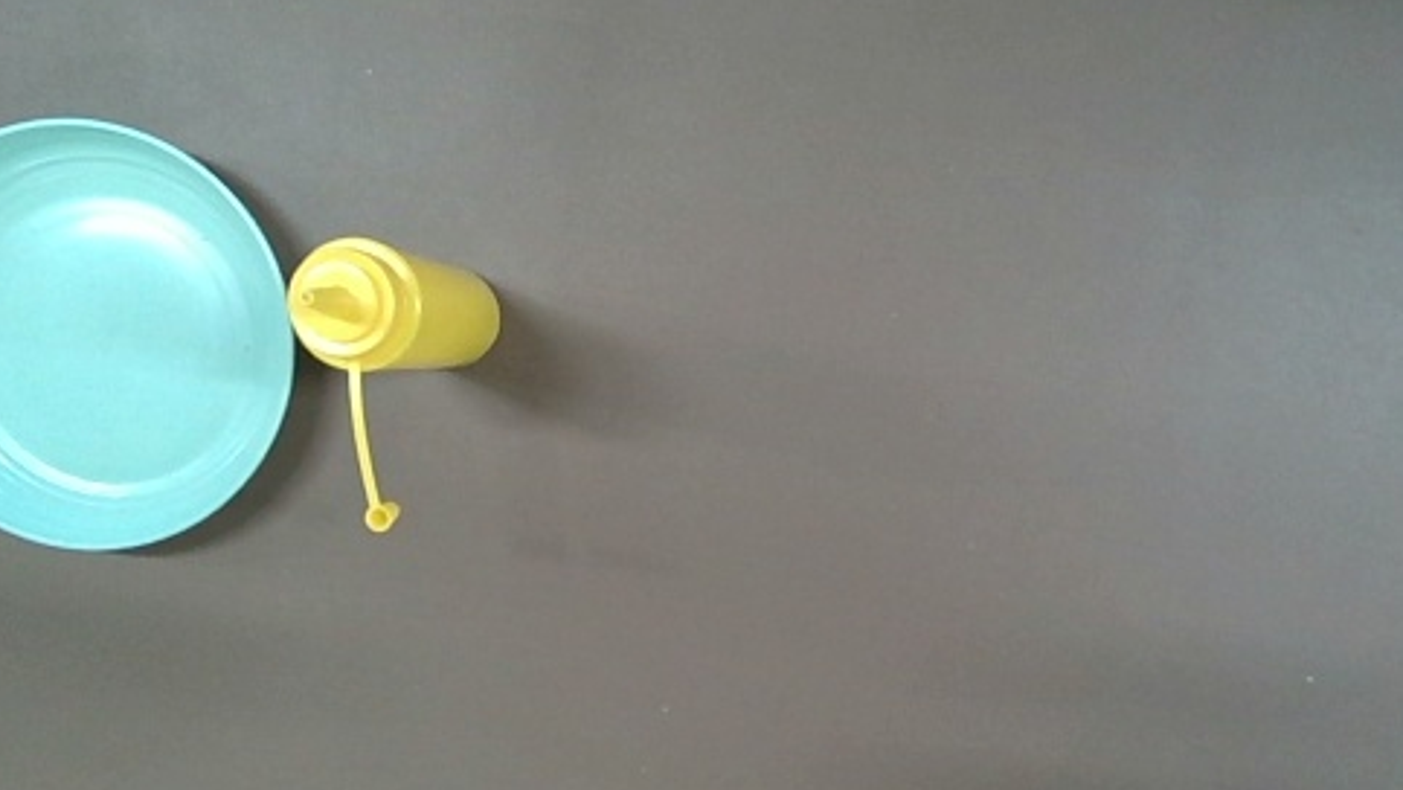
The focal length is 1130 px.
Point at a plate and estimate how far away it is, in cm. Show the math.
Position in the image: (76, 300)
Opposite edges: (79, 120), (79, 547)
Span in the image = 547 - 120 = 427 px
True span ≈ 19.9 cm
Depth = focal length × true span / span in the image = 1130 × 19.9 / 427 = 52.7 cm
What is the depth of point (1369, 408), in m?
0.533
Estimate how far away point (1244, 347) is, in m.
0.531
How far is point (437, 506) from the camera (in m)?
0.547
